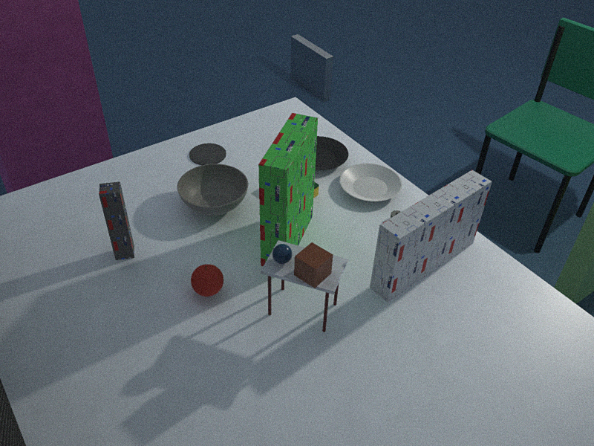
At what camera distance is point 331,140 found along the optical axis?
1710mm

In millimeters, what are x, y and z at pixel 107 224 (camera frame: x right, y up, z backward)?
(-413, -2, -1278)

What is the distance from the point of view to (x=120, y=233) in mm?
1302

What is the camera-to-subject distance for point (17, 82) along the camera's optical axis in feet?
7.155

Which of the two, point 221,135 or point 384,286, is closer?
point 384,286

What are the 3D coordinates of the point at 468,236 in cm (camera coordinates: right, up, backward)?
(40.5, -3.2, -138.3)

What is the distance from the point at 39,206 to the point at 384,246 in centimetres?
88.5

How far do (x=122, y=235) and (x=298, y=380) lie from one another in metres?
0.512

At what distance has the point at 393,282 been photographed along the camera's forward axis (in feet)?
4.070

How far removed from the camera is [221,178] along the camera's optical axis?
1546 millimetres

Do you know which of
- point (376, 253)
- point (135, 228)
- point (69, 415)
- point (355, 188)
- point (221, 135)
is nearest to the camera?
point (69, 415)

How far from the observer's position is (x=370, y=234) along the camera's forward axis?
144.0 centimetres

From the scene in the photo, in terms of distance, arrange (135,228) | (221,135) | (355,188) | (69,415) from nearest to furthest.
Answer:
1. (69,415)
2. (135,228)
3. (355,188)
4. (221,135)

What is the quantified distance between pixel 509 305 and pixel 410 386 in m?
0.319

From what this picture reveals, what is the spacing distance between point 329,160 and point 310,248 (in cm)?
58.4

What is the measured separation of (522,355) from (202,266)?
68.3 centimetres

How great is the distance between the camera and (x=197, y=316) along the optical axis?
1236mm

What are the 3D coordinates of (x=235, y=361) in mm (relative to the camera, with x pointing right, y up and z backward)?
(-122, -272, -1154)

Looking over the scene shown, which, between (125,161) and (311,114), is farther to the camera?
(311,114)

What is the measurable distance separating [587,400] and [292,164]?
0.720 meters

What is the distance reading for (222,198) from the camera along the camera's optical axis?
1.522 m

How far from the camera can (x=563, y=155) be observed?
242.3 cm
